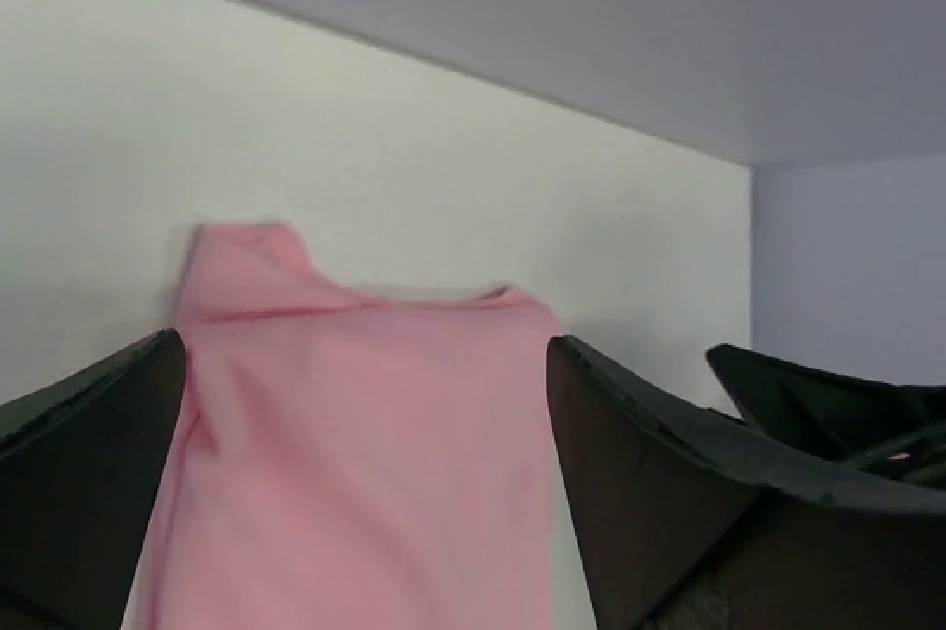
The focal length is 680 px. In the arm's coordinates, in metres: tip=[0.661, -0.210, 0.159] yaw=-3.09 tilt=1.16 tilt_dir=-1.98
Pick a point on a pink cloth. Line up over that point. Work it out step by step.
Pink cloth: pixel (353, 513)
Spot straight below the gripper: (120, 331)
Gap right in the picture ≈ 0.116 m
Gap up in the picture ≈ -0.086 m
Picture right, in the arm's axes = (cos(yaw), sin(yaw)) = (cos(-3.09), sin(-3.09)) = (-0.999, -0.052)
Picture up, in the arm's axes = (-sin(yaw), cos(yaw)) = (0.052, -0.999)
Move = gap right × picture right + gap up × picture up = 0.116 × (-0.999, -0.052) + (-0.086) × (0.052, -0.999) = (-0.120, 0.080) m
Target = tip + move = (0.661, -0.210) + (-0.120, 0.080) = (0.541, -0.130) m
Distance to move = √((-0.120)² + 0.080²) = 0.144 m
Lined up before moving (within 0.02 m)? 0.144 ≥ 0.02, so no
